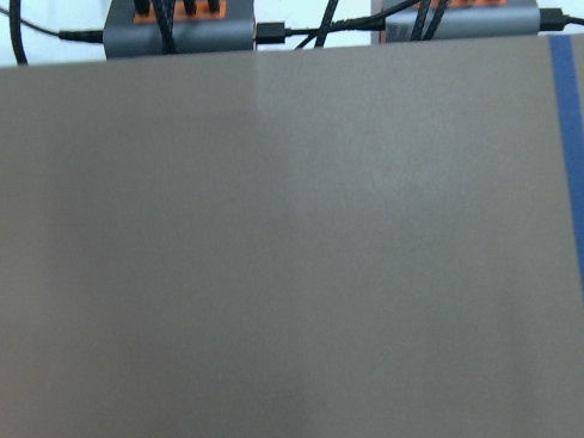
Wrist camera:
From this vantage point, how far off is the spot at pixel [51, 42]? Answer in a sentence.
=> The distance between the lens and the spot at pixel [51, 42] is 38.2 cm.
Camera-to-spot at pixel [552, 139] range? Answer in a sentence.
=> The picture puts the spot at pixel [552, 139] at a depth of 24.5 cm.
Distance from camera to the spot at pixel [155, 118]: does it exceed 10 cm? True or false?
=> True
Can you tell how far the spot at pixel [379, 281] is from the camera? Answer in a sentence.
=> Looking through the camera, the spot at pixel [379, 281] is about 23.1 cm away.
I want to know how far the spot at pixel [536, 152] is from the spot at pixel [51, 42]. Answer in a sentence.
=> Measured in 3D, the distance from the spot at pixel [536, 152] to the spot at pixel [51, 42] is 32.0 cm.
Find the distance between the spot at pixel [437, 401] and the camera. Answer in a sentence.
=> Measured from the camera, the spot at pixel [437, 401] is 21.9 cm away.
